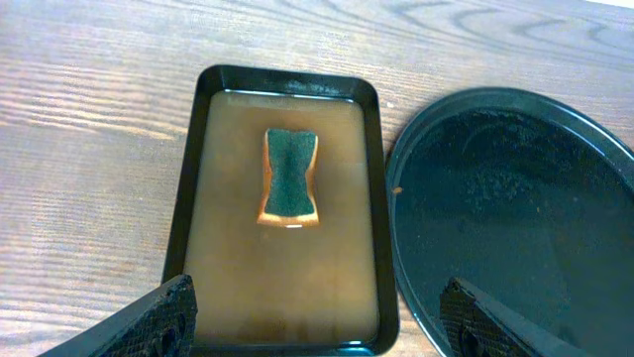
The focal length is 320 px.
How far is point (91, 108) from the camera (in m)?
0.33
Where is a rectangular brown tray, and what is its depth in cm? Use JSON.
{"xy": [287, 288], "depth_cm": 28.7}
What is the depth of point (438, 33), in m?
0.46
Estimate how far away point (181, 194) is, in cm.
27.6
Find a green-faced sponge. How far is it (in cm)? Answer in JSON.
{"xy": [288, 176], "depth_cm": 30.1}
